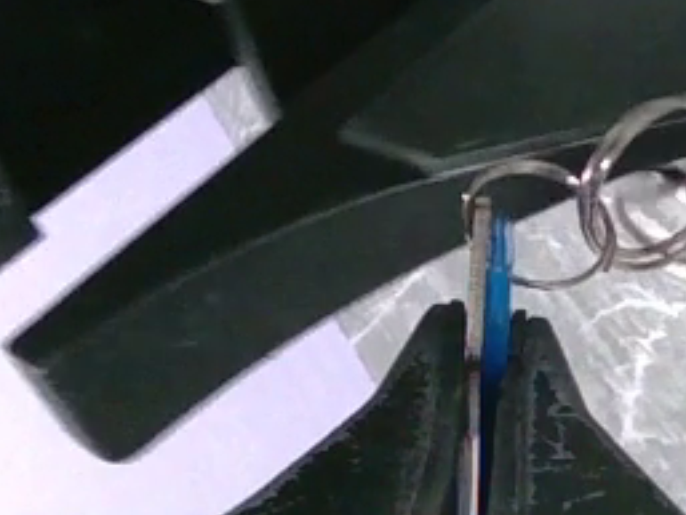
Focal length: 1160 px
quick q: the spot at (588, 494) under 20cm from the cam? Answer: yes
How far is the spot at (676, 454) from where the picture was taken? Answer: approximately 47.5cm
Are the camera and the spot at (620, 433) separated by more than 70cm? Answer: no
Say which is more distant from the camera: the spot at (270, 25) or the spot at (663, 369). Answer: the spot at (663, 369)
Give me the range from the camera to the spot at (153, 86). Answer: approximately 17.1cm
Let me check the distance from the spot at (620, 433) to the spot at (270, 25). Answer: approximately 39.0cm
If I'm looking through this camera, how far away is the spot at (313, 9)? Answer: approximately 16.8cm
